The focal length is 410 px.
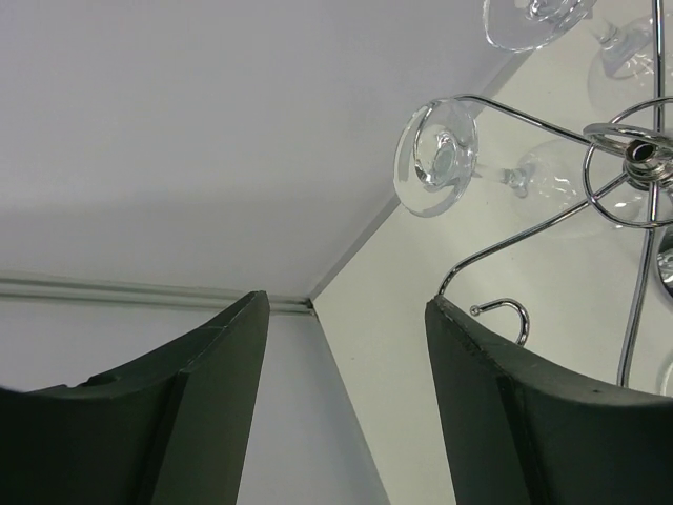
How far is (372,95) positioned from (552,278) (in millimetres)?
341

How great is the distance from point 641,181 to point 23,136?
1.884 ft

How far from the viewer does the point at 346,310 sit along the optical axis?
0.791m

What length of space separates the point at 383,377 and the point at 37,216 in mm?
563

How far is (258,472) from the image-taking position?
62.2cm

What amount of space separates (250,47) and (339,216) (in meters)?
0.338

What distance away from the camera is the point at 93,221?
0.574 meters

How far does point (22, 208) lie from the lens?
0.523m

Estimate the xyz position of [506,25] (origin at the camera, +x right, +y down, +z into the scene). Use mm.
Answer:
(89, -123, 220)

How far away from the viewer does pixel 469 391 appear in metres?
0.096

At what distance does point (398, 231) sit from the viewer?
71.8 centimetres

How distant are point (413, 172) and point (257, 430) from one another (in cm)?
56.6

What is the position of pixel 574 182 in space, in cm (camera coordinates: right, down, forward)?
(28.8, -8.7, 50.3)

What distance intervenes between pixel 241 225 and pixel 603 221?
0.512 metres

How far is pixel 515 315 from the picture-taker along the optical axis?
0.537 meters

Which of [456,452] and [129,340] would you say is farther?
[129,340]

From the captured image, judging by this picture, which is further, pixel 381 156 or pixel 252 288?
pixel 252 288

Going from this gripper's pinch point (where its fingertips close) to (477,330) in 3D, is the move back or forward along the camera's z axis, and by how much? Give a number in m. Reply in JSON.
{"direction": "back", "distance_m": 0.044}

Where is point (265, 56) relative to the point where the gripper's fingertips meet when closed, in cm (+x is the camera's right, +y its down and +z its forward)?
(-9.1, -25.2, 33.4)

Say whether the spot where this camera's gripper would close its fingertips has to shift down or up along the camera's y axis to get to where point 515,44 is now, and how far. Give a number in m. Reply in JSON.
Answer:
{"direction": "up", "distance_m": 0.130}

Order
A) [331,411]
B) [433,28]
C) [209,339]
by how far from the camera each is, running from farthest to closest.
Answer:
[331,411] → [433,28] → [209,339]

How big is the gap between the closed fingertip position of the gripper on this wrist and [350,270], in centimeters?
64.8

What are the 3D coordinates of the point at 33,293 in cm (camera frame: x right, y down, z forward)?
(-45.4, 5.9, 59.7)

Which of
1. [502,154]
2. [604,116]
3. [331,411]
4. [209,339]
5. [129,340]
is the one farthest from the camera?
[331,411]

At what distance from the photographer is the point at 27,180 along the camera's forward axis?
49.8 centimetres

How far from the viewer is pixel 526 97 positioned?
569 mm

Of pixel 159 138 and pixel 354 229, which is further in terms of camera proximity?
pixel 354 229
